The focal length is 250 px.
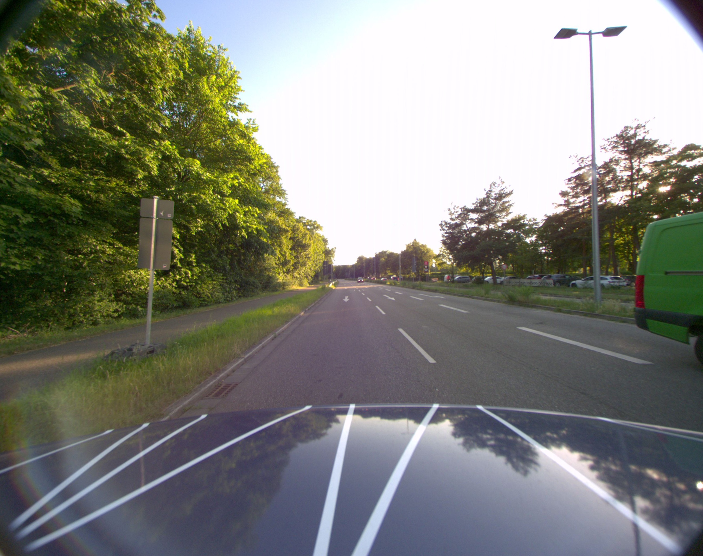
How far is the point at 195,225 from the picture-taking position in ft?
33.7

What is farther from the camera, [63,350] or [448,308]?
[448,308]

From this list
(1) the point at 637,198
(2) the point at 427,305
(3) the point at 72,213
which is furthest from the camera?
(1) the point at 637,198

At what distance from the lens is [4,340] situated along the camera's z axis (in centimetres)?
594

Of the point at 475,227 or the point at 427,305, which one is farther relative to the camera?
the point at 475,227

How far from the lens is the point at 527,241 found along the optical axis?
54.8 metres

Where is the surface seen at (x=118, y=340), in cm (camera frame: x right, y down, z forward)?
(-612, 155, 645)

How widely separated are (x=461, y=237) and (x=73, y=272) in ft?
123

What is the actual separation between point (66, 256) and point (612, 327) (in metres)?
14.5

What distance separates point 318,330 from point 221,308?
727cm

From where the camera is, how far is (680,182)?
26.6m

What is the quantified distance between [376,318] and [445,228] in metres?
30.7

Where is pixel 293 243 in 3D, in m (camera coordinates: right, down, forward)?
(-8.36, -5.22, 34.48)

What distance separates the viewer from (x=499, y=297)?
1434 centimetres

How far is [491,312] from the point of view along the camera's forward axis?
34.5 feet

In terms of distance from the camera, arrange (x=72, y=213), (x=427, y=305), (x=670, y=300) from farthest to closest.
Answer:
1. (x=427, y=305)
2. (x=72, y=213)
3. (x=670, y=300)

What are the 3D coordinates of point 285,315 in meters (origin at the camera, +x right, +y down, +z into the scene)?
(-2.44, 1.25, 8.92)

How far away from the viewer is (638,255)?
4.33 metres

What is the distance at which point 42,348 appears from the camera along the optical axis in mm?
5518

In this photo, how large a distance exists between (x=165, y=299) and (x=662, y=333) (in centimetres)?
1412

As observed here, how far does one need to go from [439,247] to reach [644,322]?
49.9 meters

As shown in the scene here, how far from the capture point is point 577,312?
891cm

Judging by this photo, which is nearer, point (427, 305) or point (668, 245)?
point (668, 245)
